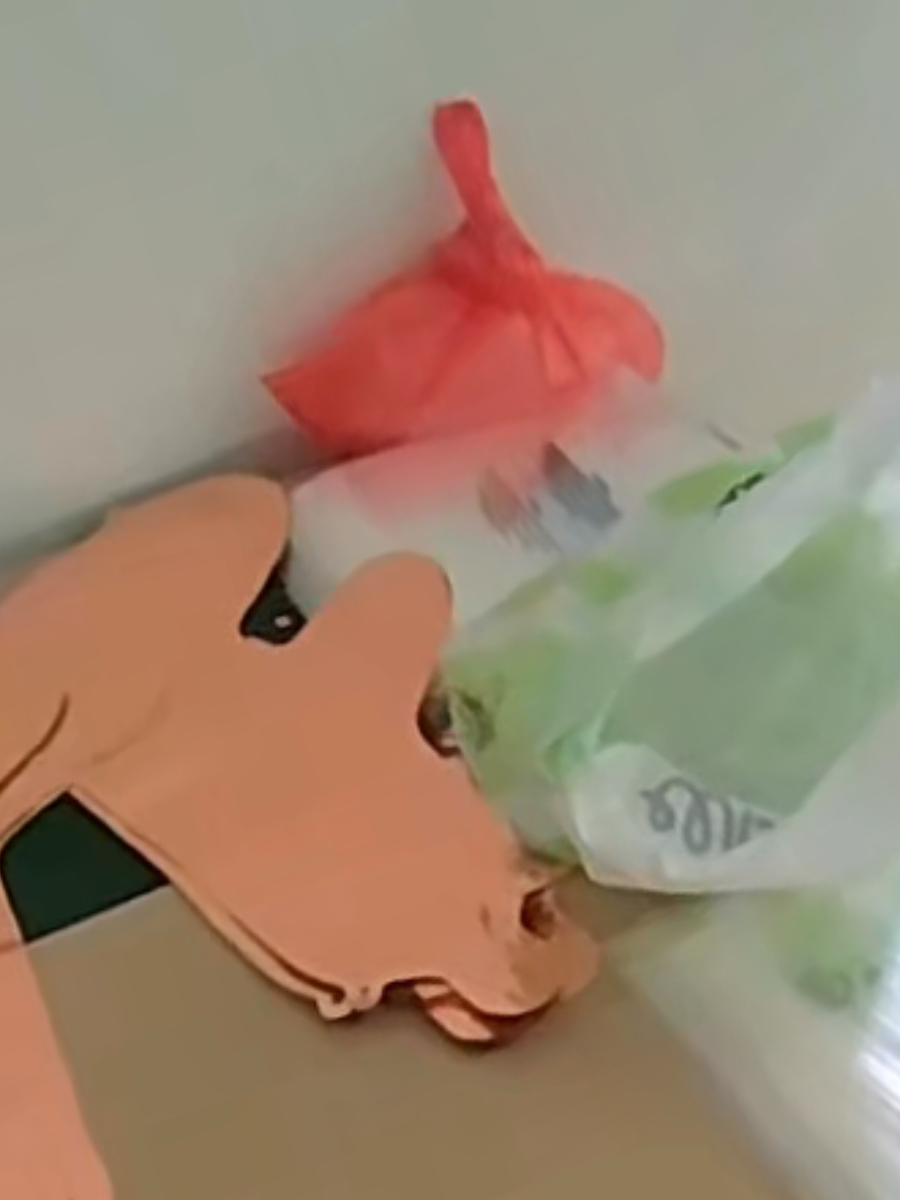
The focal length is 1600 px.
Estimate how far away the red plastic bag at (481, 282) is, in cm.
95.2
